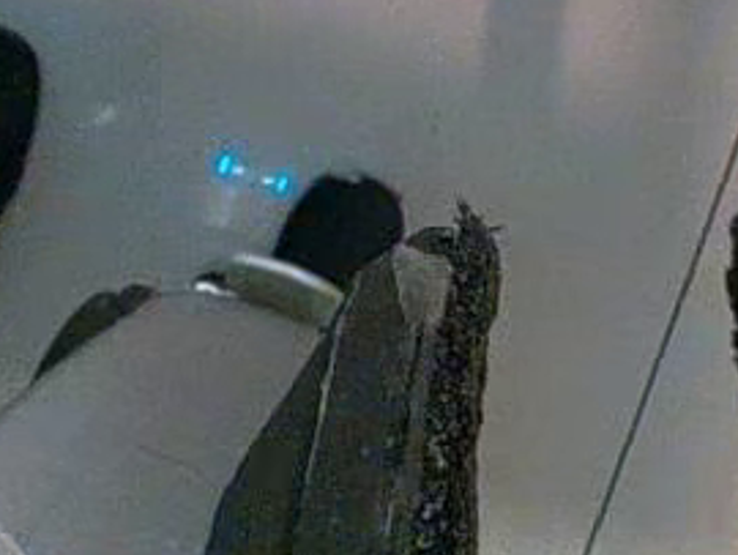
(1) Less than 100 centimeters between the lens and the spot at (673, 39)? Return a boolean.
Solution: true
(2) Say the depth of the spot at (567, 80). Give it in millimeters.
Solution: The spot at (567, 80) sits 664 millimeters from the camera.
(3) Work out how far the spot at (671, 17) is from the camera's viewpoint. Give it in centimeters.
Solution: The z-distance from the camera to the spot at (671, 17) is 66.4 centimeters.
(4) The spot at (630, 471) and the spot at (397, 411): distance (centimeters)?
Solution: distance from the spot at (630, 471) to the spot at (397, 411) is roughly 62.7 centimeters
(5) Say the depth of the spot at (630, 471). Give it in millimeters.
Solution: The spot at (630, 471) sits 680 millimeters from the camera.
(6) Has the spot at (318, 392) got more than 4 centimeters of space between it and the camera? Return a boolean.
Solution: true
